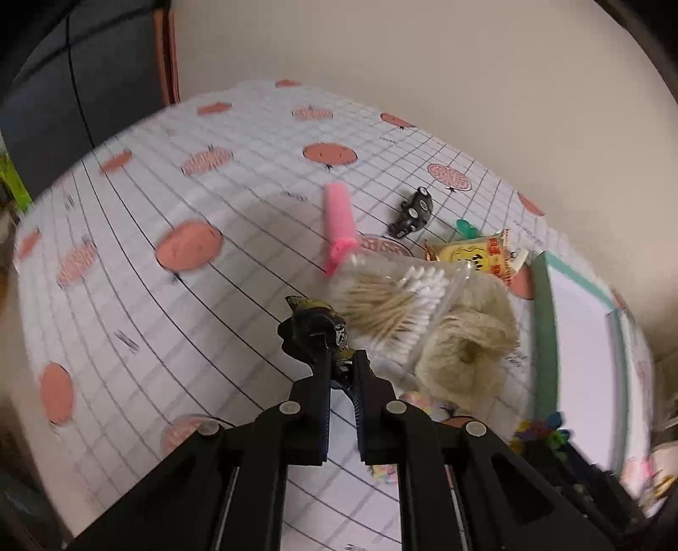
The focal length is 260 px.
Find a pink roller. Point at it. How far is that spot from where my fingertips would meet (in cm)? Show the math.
Where the fingertips would meet: at (336, 359), depth ~ 13.1 cm
Pink roller: at (340, 224), depth ~ 21.9 cm
Forward = object depth - fingertip depth = 21.9 - 13.1 = 8.8 cm
Right of the fingertips ~ 0.3 cm
Down from the fingertips ~ -9.2 cm
Distance = sqrt(forward**2 + right**2 + down**2) = sqrt(8.8**2 + 0.3**2 + (-9.2)**2) = 12.7 cm
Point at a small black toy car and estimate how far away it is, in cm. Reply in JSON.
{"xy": [415, 211], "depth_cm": 23.8}
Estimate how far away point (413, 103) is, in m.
0.40
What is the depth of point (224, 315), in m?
0.19
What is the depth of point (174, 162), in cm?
27.7
